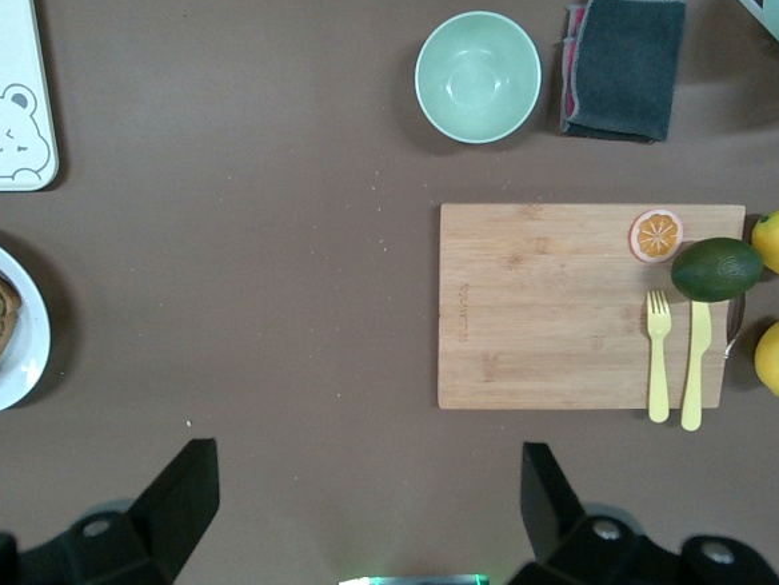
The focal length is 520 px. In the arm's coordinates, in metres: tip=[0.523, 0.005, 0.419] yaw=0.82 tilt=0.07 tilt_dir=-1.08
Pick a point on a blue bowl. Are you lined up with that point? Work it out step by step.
Blue bowl: pixel (478, 74)
Where the gripper would land: (403, 252)
Error right in the image ≈ 0.079 m
Error up in the image ≈ 0.185 m
Image right, in the arm's axes = (cos(yaw), sin(yaw)) = (cos(0.82), sin(0.82)) = (0.682, 0.731)
Image up, in the arm's axes = (-sin(yaw), cos(yaw)) = (-0.731, 0.682)
Move = error right × image right + error up × image up = 0.079 × (0.682, 0.731) + 0.185 × (-0.731, 0.682) = (-0.081, 0.184) m
Target = tip + move = (0.523, 0.005) + (-0.081, 0.184) = (0.442, 0.189) m
Distance to move = √((-0.081)² + 0.184²) = 0.201 m
Lined up (within 0.02 m)? 0.201 ≥ 0.02, so no
